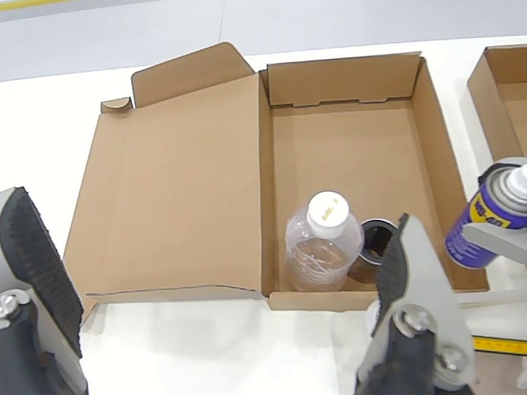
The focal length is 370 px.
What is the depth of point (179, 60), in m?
0.510
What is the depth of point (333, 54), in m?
0.581
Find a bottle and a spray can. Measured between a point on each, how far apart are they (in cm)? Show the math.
Bottle: pixel (325, 237), depth ≈ 28.4 cm
Spray can: pixel (515, 195), depth ≈ 25.1 cm
Difference across the image ≈ 13.2 cm
Depth difference = 28.4 − 25.1 = 3.3 cm
Straight-line distance = √(difference across the image² + depth difference²) = √(13.2² + 3.3²) = 13.6 cm
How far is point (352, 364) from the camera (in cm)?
38.6
